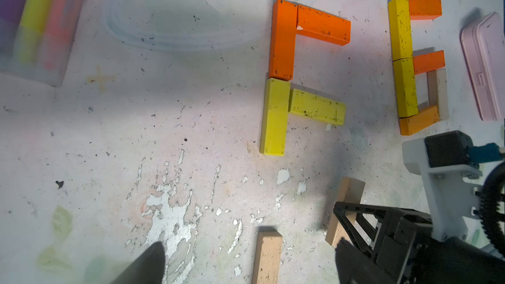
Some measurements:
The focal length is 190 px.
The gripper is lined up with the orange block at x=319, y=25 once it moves 4 inches to the right and 4 inches up.
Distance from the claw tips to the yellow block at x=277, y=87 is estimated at 7 inches.
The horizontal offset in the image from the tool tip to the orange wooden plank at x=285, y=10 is 2 inches to the right.
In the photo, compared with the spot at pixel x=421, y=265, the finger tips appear higher.
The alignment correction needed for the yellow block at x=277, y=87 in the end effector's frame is 1 inch to the right and 1 inch up.
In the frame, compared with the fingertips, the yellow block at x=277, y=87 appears higher.
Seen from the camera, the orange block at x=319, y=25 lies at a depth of 10 inches.
